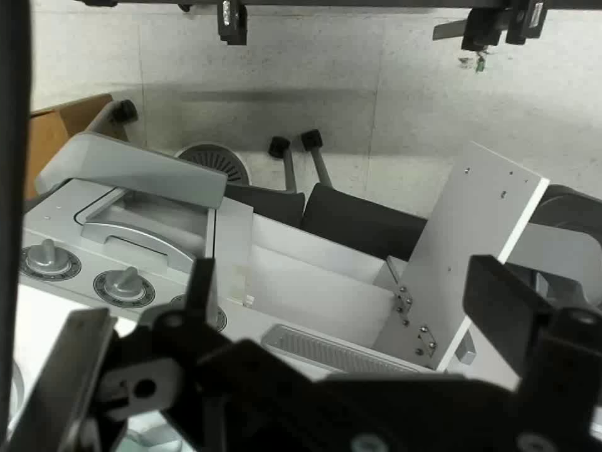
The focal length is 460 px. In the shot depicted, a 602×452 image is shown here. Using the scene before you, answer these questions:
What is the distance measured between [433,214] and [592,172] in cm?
85.7

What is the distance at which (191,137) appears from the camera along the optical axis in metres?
1.232

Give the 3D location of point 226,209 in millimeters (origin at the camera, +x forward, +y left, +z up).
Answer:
(705, 117, 26)

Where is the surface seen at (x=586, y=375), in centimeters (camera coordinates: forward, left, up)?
(8.9, -5.2, -2.7)

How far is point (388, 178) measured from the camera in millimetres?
1287

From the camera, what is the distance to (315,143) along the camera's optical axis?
121.8 centimetres

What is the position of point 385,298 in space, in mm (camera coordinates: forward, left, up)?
(701, -125, -108)

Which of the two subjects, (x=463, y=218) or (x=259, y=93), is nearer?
(x=463, y=218)

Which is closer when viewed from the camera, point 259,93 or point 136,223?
point 136,223

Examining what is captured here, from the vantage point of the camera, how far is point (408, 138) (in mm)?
1249

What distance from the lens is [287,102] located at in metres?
1.207

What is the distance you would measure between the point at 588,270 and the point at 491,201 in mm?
241

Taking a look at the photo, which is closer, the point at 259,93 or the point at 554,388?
the point at 554,388

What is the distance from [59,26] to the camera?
1123mm

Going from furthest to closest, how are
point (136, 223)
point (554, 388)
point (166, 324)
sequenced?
point (136, 223)
point (166, 324)
point (554, 388)

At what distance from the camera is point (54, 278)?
1.300ft

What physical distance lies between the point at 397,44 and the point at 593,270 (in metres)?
0.729

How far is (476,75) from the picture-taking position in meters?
1.199

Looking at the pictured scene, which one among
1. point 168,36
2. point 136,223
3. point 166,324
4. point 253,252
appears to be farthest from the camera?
point 168,36

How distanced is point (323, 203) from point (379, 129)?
48.7 centimetres

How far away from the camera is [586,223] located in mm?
979

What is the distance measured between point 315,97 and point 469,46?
28.99 inches

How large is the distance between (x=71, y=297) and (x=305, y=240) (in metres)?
0.414
